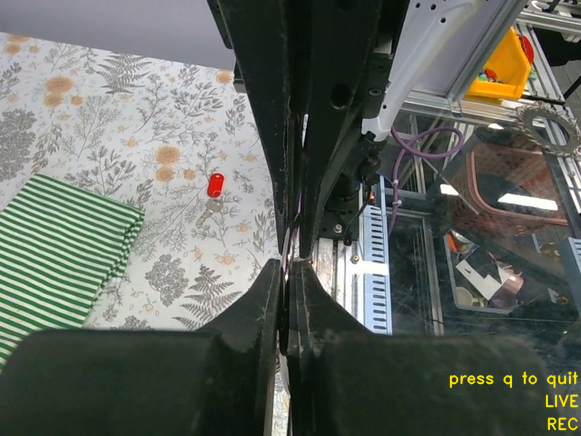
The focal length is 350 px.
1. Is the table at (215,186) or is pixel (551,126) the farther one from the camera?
pixel (551,126)
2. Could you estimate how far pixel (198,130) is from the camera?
0.633 metres
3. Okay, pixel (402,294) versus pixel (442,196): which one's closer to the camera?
pixel (402,294)
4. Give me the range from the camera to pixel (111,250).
0.485 metres
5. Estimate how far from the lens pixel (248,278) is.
0.504 metres
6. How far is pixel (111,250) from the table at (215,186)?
0.181 metres
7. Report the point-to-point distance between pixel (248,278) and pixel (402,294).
0.229 metres
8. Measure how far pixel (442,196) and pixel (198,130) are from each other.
0.454 metres
